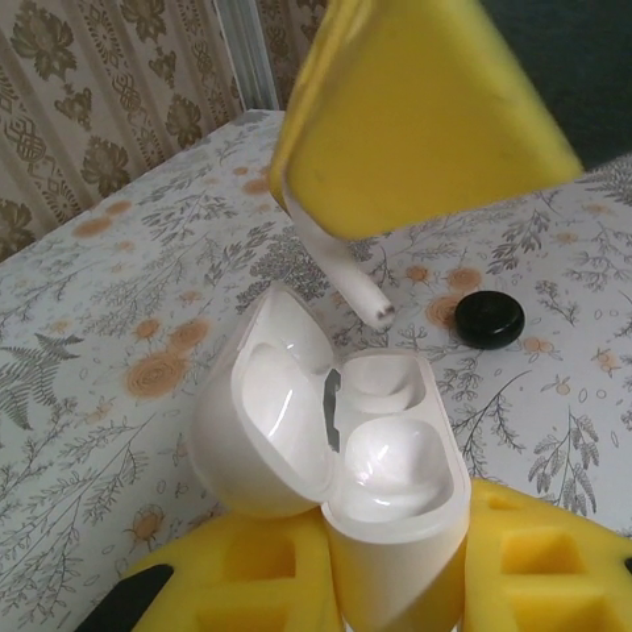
What's the grasp width for the small black disc seen at column 490, row 317 (cm)? Answer in JSON.

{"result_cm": 4.8}

Distance, the small black disc seen at column 490, row 317 to the white earbud seen at column 349, row 271 (cm)? Answer in JSON.

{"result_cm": 27.3}

Work out whether the small black disc seen at column 490, row 317 or the charging case seen at column 391, row 487 is the more distant one. Answer in JSON.

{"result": "small black disc"}

